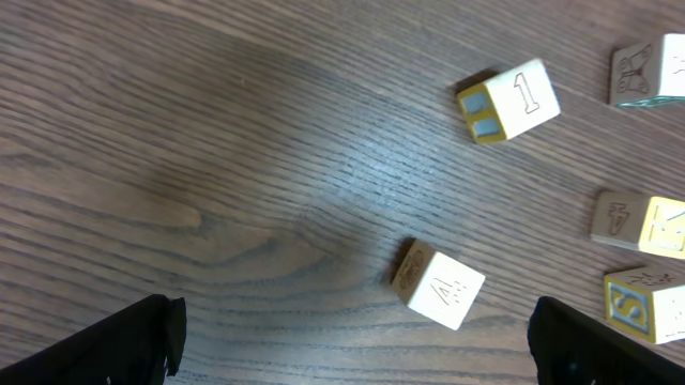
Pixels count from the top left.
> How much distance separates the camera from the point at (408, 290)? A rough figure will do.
17cm
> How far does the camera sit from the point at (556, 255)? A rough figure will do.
21cm
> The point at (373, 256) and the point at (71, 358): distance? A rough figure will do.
14cm
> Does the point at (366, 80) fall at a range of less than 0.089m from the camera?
no
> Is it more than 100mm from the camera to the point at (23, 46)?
yes
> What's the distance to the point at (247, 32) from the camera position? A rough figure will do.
17cm
